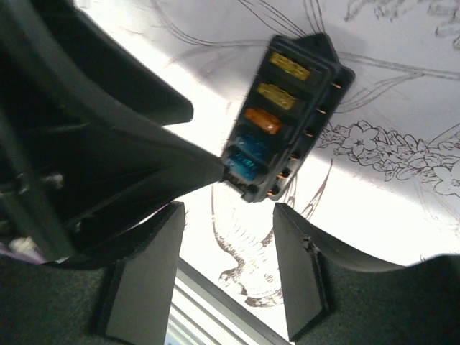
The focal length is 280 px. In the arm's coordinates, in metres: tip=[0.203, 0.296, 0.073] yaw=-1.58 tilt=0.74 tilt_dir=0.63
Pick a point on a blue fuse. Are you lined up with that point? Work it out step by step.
Blue fuse: pixel (240, 164)
Where the gripper would land, going straight down: (247, 190)
Error right in the picture ≈ -0.002 m
Error up in the picture ≈ 0.017 m
Picture right, in the arm's axes = (cos(yaw), sin(yaw)) = (cos(-1.58), sin(-1.58)) = (-0.009, -1.000)
Picture up, in the arm's axes = (-sin(yaw), cos(yaw)) = (1.000, -0.009)
Move = error right × picture right + error up × picture up = -0.002 × (-0.009, -1.000) + 0.017 × (1.000, -0.009) = (0.017, 0.002) m
Goal = tip + move = (0.203, 0.296) + (0.017, 0.002) = (0.220, 0.298) m
Length of the move = √(0.017² + 0.002²) = 0.017 m
Lined up (within 0.02 m)? 0.017 < 0.02, so yes
